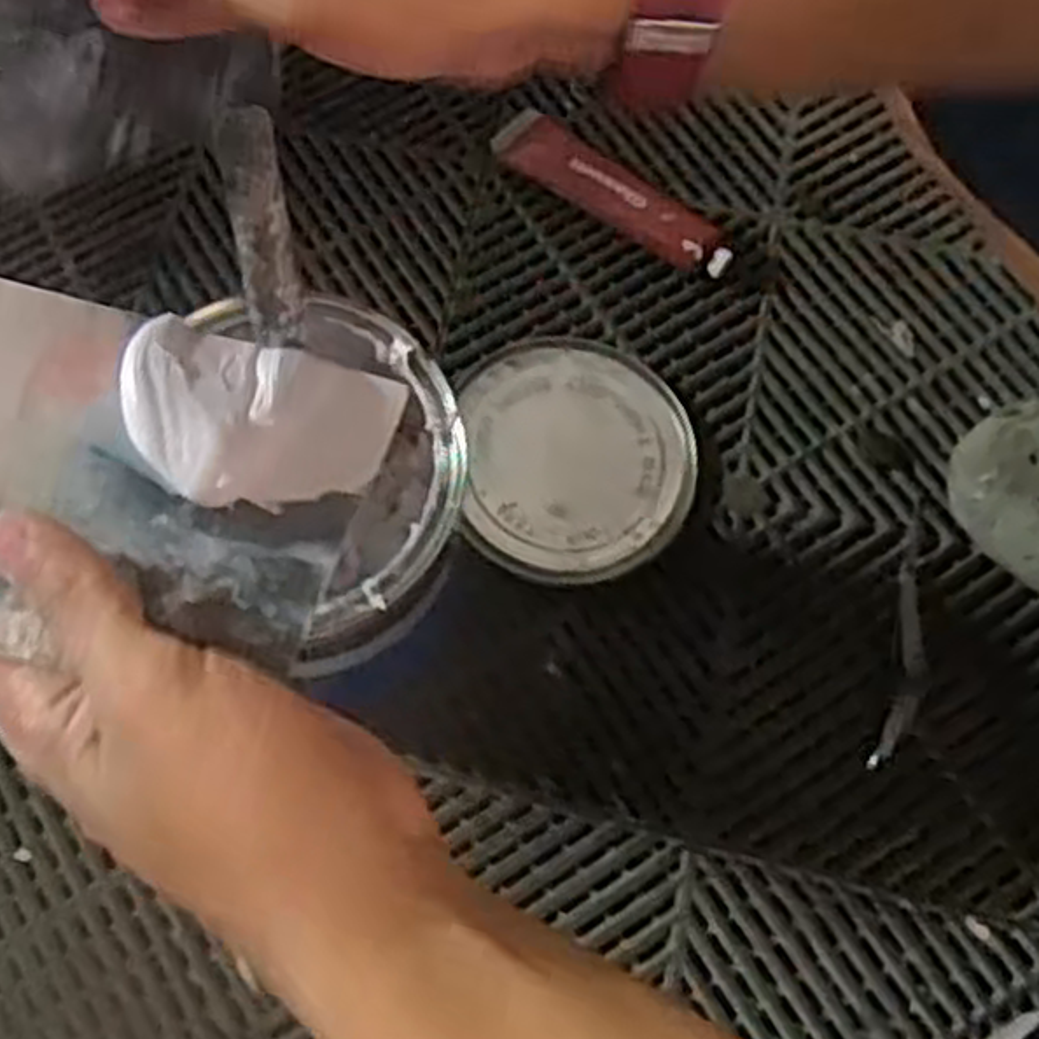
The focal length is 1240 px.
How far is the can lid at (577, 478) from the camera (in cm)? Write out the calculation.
Edge pixels: (574, 339), (574, 587)
Real span ≈ 15.1 cm
Apparent span = 587 - 339 = 248 px
Depth = focal length · real span / apparent span = 1240 · 15.1 / 248 = 75.5 cm
